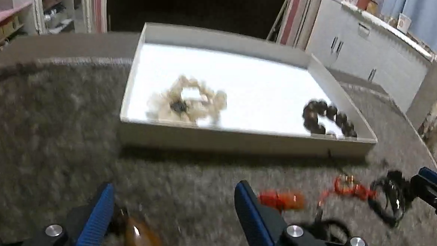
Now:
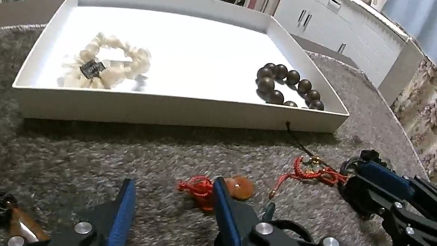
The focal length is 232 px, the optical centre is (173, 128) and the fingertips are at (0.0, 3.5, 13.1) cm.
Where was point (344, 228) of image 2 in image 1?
[373, 233]
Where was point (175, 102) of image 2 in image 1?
[248, 136]
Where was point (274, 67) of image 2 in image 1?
[316, 103]
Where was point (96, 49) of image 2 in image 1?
[180, 89]
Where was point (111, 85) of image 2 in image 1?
[197, 121]
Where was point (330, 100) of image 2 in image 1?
[362, 129]
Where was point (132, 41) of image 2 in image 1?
[205, 82]
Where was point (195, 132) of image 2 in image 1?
[261, 158]
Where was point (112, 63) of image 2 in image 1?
[192, 101]
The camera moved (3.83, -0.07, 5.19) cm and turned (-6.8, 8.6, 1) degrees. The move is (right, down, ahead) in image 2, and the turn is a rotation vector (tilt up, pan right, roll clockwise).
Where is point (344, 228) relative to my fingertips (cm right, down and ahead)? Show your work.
Match in image 1: (373, 233)
Lens distortion: too large to triangulate
Depth by eye ≈ 15.3 cm
Right of the camera ≈ 15.6 cm
Down from the camera ≈ 9.2 cm
From the fingertips = (right, down, depth) - fingertips = (15.6, 9.2, 15.3) - (0.0, 3.5, 13.1) = (15.6, 5.7, 2.2) cm
Between the fingers? no
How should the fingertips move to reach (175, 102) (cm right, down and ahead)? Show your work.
Match in image 1: (248, 136)
Lens distortion: too large to triangulate
Depth by eye ≈ 16.4 cm
Right of the camera = (x - centre x) × depth / focal length = (175 - 173) × 16.4 / 232 = 0.1 cm
Down from the camera = (y - centre y) × depth / focal length = (102 - 128) × 16.4 / 232 = -1.8 cm
From the fingertips = (right, down, depth) - fingertips = (0.1, -1.8, 16.4) - (0.0, 3.5, 13.1) = (0.1, -5.3, 3.3) cm
Between the fingers? no
